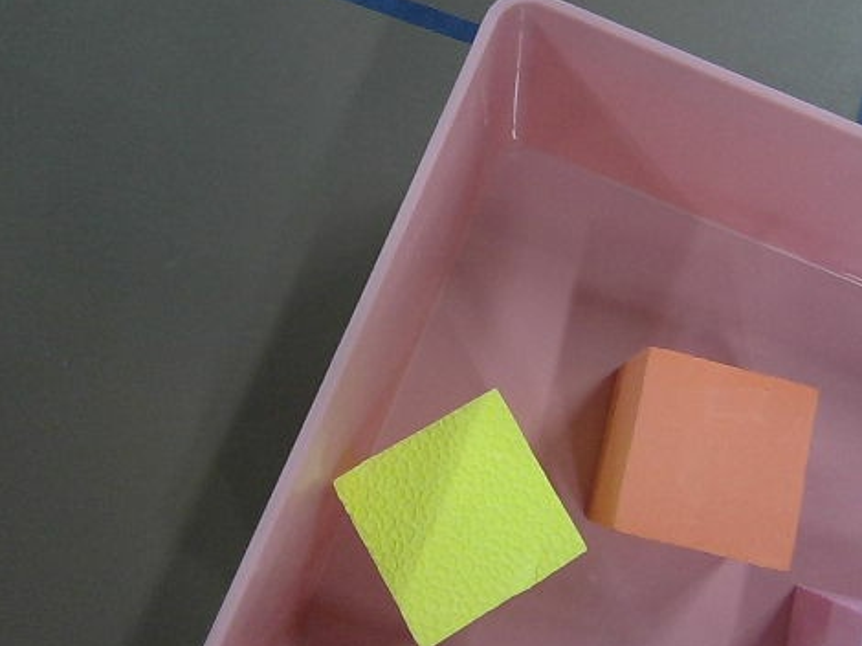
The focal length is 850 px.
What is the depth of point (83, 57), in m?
0.351
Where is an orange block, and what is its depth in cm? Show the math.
Position in the image: (703, 459)
Opposite edges: (686, 545), (729, 367)
Span in the image = √((729 - 686)² + (545 - 367)²) = 183 px
Actual span ≈ 6.1 cm
Distance from the camera = focal length × actual span / span in the image = 850 × 6.1 / 183 = 28.3 cm
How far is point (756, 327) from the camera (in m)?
0.357
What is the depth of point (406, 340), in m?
0.317
